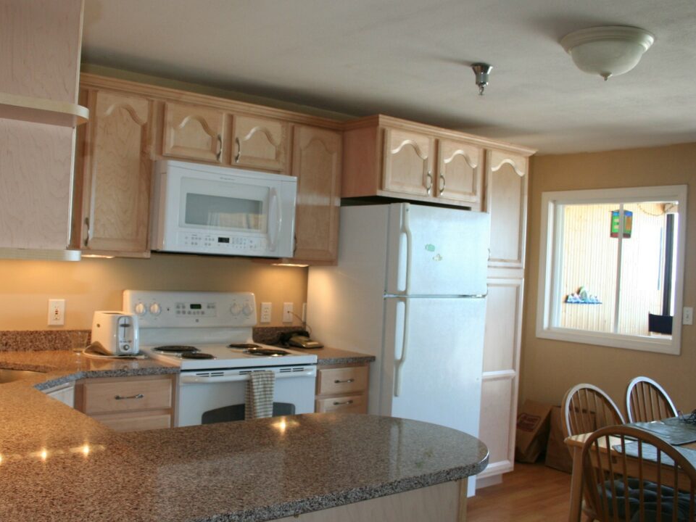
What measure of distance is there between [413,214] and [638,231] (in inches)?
86.6

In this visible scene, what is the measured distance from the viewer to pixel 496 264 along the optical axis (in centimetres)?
440

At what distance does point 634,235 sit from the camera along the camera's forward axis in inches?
202

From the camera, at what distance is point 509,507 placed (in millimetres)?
4087

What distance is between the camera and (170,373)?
302 centimetres

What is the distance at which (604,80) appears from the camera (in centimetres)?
334

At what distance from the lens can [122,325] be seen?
318cm

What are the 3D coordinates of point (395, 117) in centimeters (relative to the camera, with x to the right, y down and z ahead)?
(26, -80, 397)

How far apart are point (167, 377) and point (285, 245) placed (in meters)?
0.98

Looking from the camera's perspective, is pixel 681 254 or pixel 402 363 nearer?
pixel 402 363

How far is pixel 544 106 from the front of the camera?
3.89 metres

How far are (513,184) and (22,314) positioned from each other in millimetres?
2947

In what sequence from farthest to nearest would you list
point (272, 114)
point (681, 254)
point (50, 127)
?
1. point (681, 254)
2. point (272, 114)
3. point (50, 127)

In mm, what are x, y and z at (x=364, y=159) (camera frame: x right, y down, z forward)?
(87, -549, 3852)

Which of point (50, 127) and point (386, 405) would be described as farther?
point (386, 405)

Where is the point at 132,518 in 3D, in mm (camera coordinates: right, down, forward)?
(-363, 434, 1173)

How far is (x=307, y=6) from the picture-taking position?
2521 millimetres

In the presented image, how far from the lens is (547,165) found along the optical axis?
17.9ft

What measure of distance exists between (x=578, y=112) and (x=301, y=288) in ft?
6.10

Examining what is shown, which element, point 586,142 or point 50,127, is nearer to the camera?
point 50,127

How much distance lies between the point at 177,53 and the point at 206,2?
2.26 feet

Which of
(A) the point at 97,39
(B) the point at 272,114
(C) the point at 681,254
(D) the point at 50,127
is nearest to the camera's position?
(D) the point at 50,127

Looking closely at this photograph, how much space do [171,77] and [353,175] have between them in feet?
3.60
